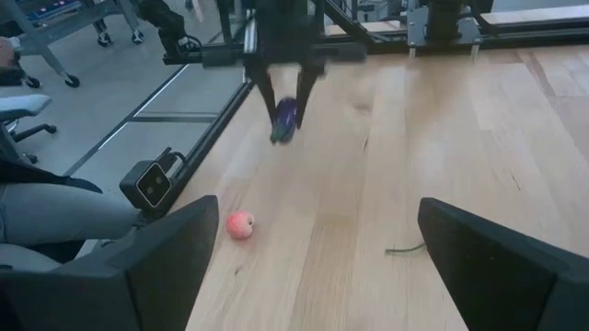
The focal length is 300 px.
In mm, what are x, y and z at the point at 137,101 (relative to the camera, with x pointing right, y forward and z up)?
(-1421, 2679, 567)

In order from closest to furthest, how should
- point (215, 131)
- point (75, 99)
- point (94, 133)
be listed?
point (215, 131), point (94, 133), point (75, 99)

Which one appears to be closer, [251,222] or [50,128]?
[251,222]

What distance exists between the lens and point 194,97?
253.8 centimetres

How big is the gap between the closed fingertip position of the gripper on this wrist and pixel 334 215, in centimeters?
22.6

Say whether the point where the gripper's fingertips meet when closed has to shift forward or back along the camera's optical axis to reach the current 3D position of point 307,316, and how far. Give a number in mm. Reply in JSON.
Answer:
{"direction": "forward", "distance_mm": 145}

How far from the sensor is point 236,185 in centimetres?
39.0

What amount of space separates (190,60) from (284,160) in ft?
1.599

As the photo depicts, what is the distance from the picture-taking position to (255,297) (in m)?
0.274

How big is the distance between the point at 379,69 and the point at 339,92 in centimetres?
10.5

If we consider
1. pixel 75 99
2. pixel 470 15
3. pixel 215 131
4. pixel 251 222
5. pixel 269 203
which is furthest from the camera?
pixel 75 99

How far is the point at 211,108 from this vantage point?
2341 mm

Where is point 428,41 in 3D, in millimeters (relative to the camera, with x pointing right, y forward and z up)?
(256, 560, 232)

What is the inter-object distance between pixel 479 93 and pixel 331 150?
0.252 m

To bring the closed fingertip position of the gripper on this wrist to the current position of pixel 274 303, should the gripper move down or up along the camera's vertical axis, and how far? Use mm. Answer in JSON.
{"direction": "down", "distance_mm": 108}

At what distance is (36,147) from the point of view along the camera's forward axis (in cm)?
235.6

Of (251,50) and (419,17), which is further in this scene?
(419,17)

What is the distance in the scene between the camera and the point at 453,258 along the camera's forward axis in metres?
0.086

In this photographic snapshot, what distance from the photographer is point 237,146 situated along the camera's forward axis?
1.489 feet

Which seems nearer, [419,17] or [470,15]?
[470,15]

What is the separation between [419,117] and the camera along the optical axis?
17.02 inches

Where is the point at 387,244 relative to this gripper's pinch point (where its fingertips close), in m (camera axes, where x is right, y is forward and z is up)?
(0.082, 0.183, -0.061)

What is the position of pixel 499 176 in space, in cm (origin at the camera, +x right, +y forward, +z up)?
(23.1, 33.0, -1.4)

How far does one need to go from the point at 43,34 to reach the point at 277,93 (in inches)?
164.30

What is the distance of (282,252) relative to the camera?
30.5cm

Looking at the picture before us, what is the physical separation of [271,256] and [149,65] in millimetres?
3619

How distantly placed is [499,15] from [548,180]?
0.480 metres
